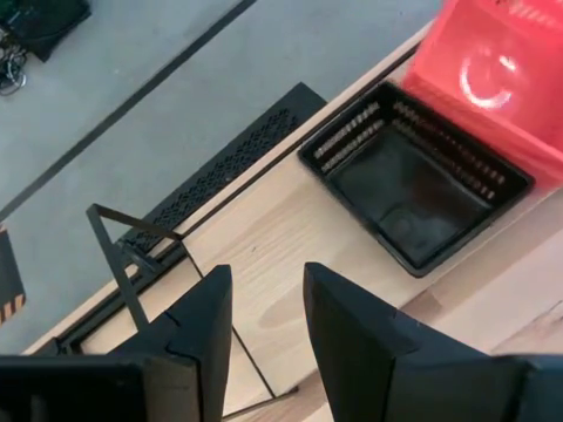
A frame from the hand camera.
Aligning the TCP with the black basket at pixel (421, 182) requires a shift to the right.
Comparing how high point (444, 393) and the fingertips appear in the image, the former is lower.
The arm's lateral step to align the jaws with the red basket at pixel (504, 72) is 10.1 inches to the right.
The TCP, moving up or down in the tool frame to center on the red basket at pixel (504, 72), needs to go 2.4 inches up.
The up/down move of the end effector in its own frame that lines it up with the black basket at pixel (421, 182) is 1.6 inches down.
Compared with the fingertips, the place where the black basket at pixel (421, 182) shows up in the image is higher.
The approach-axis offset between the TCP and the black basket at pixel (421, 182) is 10.2 inches.
